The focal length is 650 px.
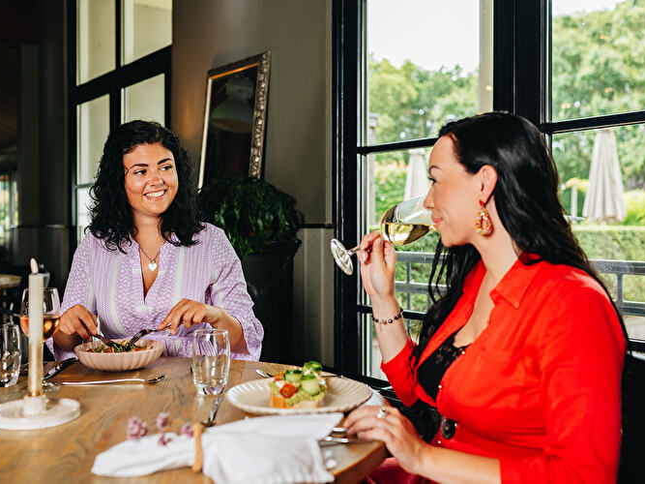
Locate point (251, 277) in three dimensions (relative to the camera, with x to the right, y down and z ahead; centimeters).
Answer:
(-37, 18, 340)

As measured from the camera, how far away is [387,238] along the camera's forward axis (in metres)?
1.75

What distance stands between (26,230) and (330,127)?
6.50 metres

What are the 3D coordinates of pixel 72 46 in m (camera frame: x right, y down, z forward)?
(-2.87, -2.24, 7.42)

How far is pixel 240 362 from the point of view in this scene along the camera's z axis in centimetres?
178

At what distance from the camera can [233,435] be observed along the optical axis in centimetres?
99

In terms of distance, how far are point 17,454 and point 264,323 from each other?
2.38 metres

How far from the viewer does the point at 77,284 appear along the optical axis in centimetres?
217

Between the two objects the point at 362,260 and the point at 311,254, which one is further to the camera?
the point at 311,254

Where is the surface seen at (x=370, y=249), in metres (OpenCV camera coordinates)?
(0.13, 0.02, 1.77)

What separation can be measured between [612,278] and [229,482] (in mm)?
1924

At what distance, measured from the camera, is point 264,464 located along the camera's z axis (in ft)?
3.08

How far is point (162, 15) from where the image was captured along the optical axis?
18.1 ft

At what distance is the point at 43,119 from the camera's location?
813cm

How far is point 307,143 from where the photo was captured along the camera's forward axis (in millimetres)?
3704

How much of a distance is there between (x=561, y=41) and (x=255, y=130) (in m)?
2.02

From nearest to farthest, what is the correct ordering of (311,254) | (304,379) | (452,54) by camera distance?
(304,379)
(452,54)
(311,254)

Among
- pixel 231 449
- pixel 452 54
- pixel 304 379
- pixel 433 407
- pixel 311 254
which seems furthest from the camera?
pixel 311 254

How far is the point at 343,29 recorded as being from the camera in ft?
11.5

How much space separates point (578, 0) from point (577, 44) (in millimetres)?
162

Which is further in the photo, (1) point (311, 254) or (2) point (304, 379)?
(1) point (311, 254)

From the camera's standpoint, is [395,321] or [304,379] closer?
[304,379]

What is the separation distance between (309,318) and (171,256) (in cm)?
160
